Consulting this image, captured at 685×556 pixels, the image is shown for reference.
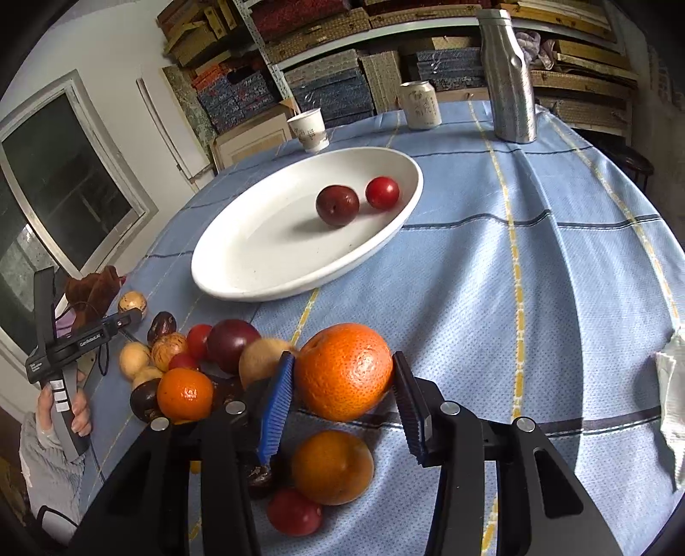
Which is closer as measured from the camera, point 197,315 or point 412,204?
point 412,204

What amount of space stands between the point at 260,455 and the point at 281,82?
1.55 metres

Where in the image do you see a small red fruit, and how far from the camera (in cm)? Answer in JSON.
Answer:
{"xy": [382, 193], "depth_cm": 22.1}

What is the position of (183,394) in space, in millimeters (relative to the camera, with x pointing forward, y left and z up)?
(137, 103, -66)

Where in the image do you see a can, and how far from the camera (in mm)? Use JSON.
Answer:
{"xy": [421, 105], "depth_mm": 350}

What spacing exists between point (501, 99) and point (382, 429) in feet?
1.35

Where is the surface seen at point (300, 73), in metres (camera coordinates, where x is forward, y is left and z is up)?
(1.002, 0.224, 1.130)

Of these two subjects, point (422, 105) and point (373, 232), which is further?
point (422, 105)

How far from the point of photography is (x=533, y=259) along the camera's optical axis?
153mm

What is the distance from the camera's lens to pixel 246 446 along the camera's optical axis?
0.198 ft

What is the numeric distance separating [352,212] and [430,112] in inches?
12.09

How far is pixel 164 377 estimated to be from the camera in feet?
0.47

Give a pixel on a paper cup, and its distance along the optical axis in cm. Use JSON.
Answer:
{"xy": [309, 129], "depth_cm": 44.6}

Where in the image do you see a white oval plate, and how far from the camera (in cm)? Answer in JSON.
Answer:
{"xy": [266, 257], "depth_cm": 25.5}

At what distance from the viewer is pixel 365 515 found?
0.09 meters

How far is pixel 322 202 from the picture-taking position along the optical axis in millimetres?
226

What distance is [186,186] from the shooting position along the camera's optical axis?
1.30 metres

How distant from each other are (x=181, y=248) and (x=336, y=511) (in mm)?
456

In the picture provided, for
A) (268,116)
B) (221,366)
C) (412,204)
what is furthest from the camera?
(268,116)

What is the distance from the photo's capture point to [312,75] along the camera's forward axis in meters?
1.00

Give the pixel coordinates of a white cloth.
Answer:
[672,402]

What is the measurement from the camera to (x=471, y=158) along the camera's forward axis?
272 mm

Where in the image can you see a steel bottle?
[510, 73]
